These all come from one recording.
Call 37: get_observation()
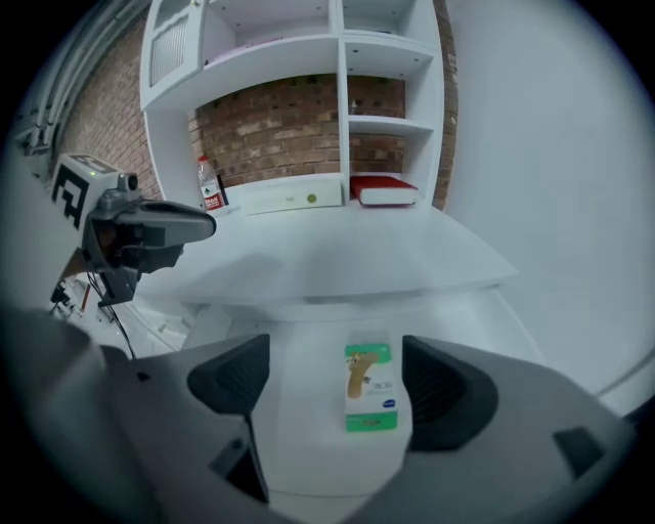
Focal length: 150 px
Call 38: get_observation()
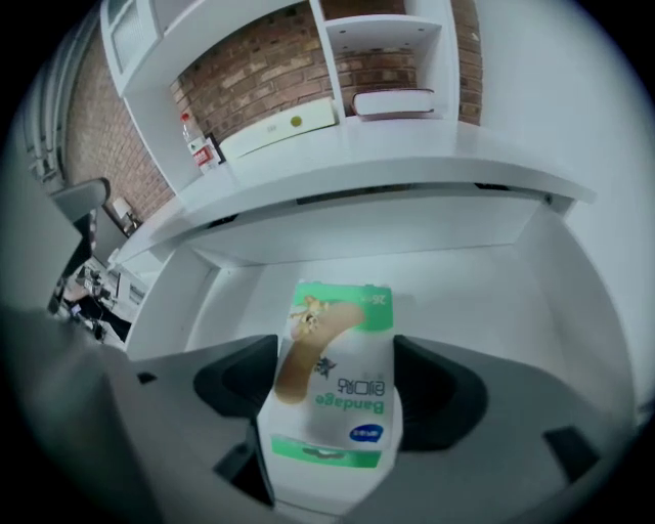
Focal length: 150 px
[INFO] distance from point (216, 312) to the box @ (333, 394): 22 centimeters
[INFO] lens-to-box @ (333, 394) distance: 7 centimeters
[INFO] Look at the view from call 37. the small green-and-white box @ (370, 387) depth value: 17 centimeters
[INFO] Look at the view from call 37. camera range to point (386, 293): 18 centimeters
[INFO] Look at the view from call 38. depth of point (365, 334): 9 centimeters
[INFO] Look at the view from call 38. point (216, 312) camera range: 19 centimeters
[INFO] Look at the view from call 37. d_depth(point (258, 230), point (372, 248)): 9 centimeters
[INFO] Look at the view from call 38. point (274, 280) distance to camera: 21 centimeters
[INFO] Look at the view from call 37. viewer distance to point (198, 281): 21 centimeters
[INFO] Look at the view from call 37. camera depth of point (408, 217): 37 centimeters
